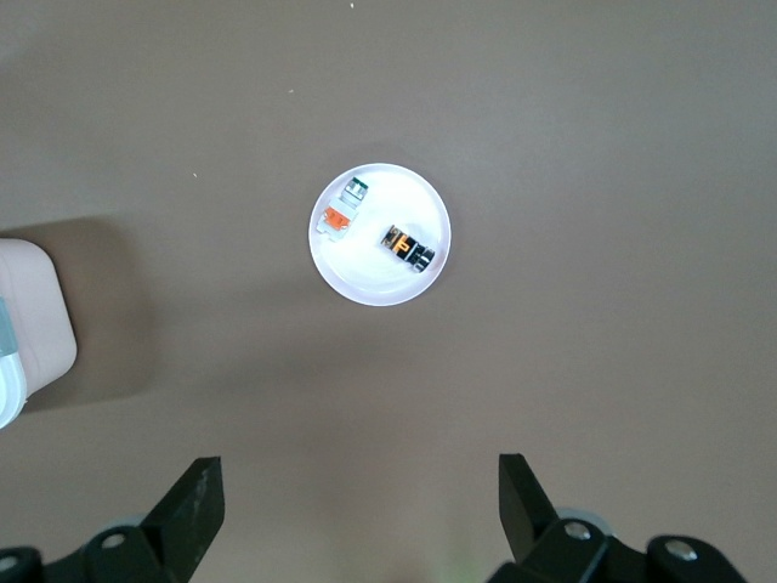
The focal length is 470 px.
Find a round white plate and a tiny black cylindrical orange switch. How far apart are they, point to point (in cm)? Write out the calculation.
Round white plate: pixel (364, 282), depth ≈ 63.8 cm
Tiny black cylindrical orange switch: pixel (404, 244), depth ≈ 60.1 cm
Difference across the image ≈ 7.1 cm
Depth difference = 63.8 - 60.1 = 3.7 cm
Total distance = √(difference across the image² + depth difference²) = √(7.1² + 3.7²) = 8.0 cm
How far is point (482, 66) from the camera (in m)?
0.592
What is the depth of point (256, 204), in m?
0.626
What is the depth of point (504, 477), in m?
0.150
